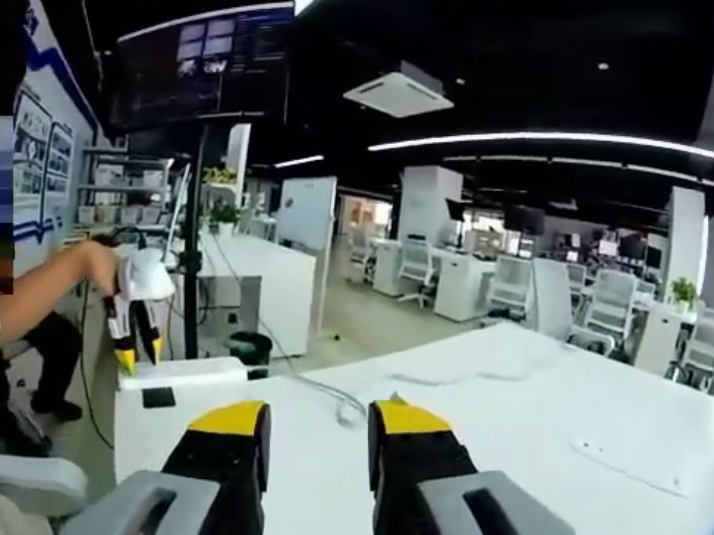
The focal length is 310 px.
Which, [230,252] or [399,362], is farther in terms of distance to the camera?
[230,252]

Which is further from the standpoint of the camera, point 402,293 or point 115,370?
point 402,293

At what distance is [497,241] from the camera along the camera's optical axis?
4797 mm

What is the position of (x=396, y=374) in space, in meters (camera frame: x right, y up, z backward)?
(0.083, -0.213, -0.590)

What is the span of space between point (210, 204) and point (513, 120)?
3.963m

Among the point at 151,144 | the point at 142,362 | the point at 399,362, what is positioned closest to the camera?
the point at 142,362

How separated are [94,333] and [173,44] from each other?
226.6 cm

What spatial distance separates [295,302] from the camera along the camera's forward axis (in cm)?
209.6

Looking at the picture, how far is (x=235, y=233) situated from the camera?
3128mm

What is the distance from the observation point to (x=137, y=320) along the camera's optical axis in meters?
0.415

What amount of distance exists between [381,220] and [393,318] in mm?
2303

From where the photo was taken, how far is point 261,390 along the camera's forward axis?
1.512ft

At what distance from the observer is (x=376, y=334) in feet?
9.469

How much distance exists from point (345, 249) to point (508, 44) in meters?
3.994

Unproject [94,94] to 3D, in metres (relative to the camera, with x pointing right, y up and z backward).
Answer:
(-3.588, 2.481, -2.621)

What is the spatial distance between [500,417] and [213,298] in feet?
9.026

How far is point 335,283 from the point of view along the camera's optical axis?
4.768 m

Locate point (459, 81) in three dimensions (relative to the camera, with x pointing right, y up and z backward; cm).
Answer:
(112.0, 189.8, -265.3)

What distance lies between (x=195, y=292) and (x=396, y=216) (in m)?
4.672

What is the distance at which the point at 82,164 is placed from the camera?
3067mm

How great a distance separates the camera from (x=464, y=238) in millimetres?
5045

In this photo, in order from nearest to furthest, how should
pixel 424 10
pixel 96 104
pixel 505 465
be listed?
pixel 505 465
pixel 424 10
pixel 96 104

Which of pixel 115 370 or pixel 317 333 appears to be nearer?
pixel 115 370
